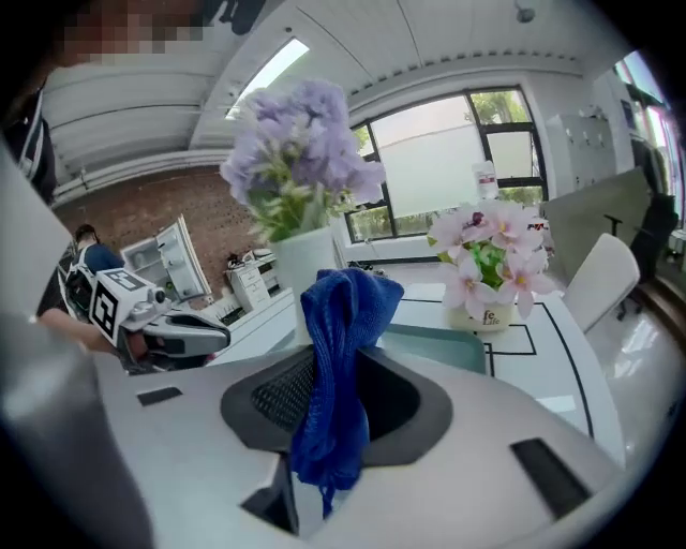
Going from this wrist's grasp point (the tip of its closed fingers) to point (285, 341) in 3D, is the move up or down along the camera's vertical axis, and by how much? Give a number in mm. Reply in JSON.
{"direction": "down", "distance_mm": 98}

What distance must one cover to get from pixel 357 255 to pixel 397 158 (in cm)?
192.1

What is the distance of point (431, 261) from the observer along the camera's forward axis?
246.6cm

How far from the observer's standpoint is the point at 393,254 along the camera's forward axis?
279.3cm

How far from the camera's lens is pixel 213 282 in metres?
2.256

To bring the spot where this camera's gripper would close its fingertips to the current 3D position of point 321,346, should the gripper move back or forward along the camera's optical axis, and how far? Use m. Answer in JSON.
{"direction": "back", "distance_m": 0.022}

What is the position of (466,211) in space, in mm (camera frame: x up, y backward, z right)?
(78, -178, 168)

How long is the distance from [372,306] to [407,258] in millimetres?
2834

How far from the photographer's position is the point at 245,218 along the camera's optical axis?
270.2cm

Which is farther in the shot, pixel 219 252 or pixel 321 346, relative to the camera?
pixel 219 252

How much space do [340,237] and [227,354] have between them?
3.005m

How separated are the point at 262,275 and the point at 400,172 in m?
3.098

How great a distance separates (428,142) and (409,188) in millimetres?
826

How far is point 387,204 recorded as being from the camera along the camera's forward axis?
272.1cm

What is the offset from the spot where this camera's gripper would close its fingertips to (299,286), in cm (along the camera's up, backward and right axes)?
(4.0, -2.1, -2.6)

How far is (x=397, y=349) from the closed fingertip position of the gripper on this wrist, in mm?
179

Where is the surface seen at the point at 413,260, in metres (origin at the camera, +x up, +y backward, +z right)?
(0.177, -2.641, 1.241)

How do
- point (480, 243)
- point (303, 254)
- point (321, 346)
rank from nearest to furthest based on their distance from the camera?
point (321, 346)
point (303, 254)
point (480, 243)

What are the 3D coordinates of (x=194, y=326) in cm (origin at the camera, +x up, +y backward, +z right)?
(-7.1, -15.6, -18.3)

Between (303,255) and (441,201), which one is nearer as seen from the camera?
(303,255)

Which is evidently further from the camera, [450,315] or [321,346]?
[450,315]

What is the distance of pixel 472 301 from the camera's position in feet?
0.509

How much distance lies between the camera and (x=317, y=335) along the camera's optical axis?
3.36 inches

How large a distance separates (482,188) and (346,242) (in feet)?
8.098

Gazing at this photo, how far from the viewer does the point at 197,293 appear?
134.5cm

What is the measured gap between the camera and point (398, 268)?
8.738 ft

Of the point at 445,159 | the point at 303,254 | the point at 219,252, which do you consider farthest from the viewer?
the point at 219,252
